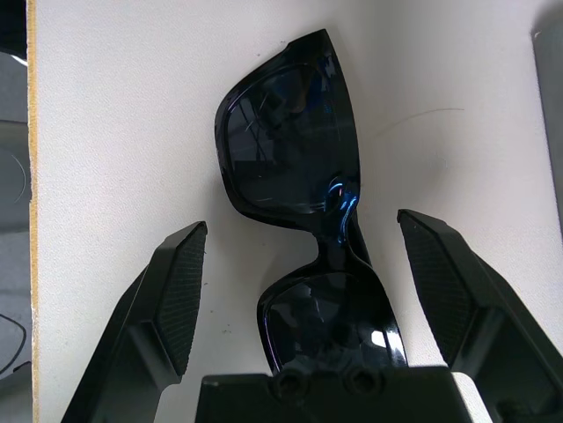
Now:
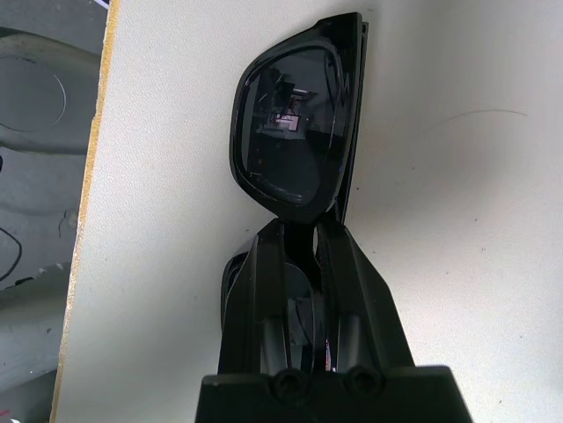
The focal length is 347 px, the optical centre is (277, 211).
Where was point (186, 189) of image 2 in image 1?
[142, 251]
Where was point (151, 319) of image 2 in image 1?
hidden
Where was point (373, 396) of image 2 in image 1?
on the gripper
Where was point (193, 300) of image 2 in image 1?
hidden
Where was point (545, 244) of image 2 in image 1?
[517, 234]
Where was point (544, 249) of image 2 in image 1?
[517, 239]
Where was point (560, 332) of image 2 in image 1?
[557, 321]
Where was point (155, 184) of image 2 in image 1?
[110, 253]
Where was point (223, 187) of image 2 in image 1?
hidden
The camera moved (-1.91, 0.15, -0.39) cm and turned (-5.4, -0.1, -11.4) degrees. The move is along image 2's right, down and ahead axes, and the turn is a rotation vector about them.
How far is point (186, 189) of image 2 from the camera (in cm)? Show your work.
In image 1: (142, 251)
Lens distortion: small
Without the rotation = (142, 251) rotated by (5.4, 0.1, 11.4) degrees = (141, 191)
Disparity in x = 141 - 186 = -45 px
Pixels from centre = 141 - 277 = -136 px
Depth = (focal length · move right - pixels from centre · move ahead) / disparity = (347 · (-1.91) - (-136) · (-0.39)) / (-45) = (-662.77 - 53.04) / (-45) = -715.81 / (-45) = 15.9 cm
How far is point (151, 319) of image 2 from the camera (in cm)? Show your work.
In image 1: hidden, so can't triangulate
Depth ≈ 16.6 cm
